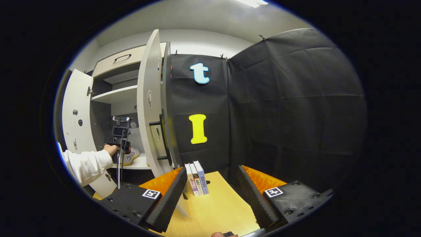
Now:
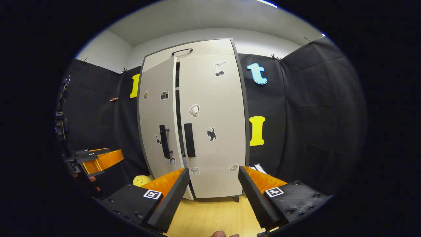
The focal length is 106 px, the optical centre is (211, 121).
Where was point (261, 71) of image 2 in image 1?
[204, 71]
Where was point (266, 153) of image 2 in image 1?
[210, 150]
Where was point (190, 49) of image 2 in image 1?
[129, 54]
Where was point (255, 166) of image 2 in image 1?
[194, 164]
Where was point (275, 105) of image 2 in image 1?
[216, 103]
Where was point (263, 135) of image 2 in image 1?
[205, 132]
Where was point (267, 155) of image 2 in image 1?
[213, 152]
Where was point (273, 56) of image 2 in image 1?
[221, 55]
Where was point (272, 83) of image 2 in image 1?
[215, 81]
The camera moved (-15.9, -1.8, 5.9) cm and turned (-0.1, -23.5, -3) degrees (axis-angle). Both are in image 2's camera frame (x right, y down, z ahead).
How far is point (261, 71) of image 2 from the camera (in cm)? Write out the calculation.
Match in image 1: (204, 71)
Lens distortion: too large to triangulate
Depth by eye ≈ 97.4 cm
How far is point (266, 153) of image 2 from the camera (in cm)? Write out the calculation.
Match in image 1: (210, 150)
Lens distortion: too large to triangulate
Depth by eye ≈ 98.9 cm
